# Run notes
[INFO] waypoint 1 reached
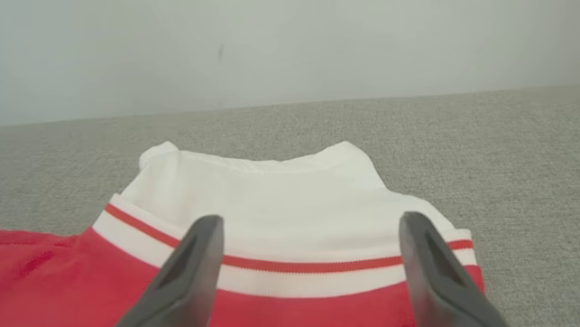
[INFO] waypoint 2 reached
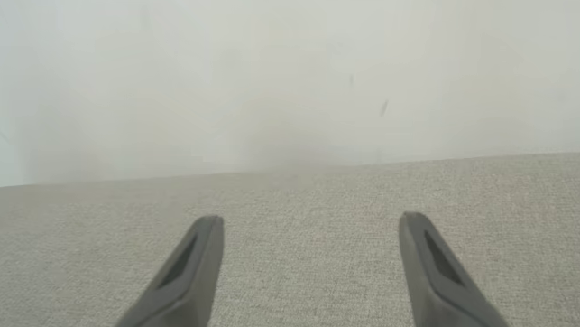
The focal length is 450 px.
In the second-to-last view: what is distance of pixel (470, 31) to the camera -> 45.3cm.
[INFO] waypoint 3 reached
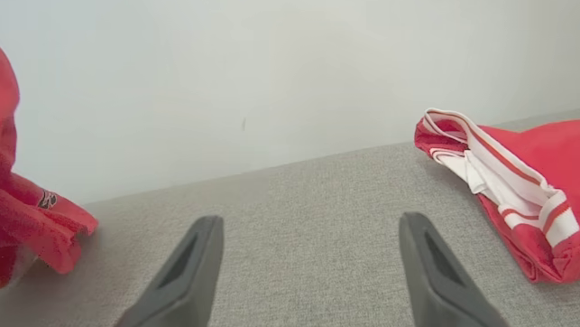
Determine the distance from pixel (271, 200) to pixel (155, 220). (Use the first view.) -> 5.4cm.
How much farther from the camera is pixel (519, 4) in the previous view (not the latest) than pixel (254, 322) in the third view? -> 19.2cm.
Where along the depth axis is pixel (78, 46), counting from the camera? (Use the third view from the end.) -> 51.1cm.
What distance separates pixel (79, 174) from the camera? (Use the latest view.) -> 61.8cm.
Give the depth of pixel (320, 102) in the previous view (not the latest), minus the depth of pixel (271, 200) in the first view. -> 30.5cm.
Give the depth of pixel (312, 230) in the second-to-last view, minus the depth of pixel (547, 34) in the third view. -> -21.7cm.
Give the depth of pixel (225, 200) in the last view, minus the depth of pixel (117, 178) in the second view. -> -29.1cm.
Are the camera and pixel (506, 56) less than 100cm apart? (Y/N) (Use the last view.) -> Y.
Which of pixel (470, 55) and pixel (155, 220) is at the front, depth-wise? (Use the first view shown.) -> Pixel (155, 220).
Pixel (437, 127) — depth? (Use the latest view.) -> 31.3cm.
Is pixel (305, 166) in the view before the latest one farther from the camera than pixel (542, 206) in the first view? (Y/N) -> Y.
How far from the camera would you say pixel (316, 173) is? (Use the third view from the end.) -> 24.3cm.
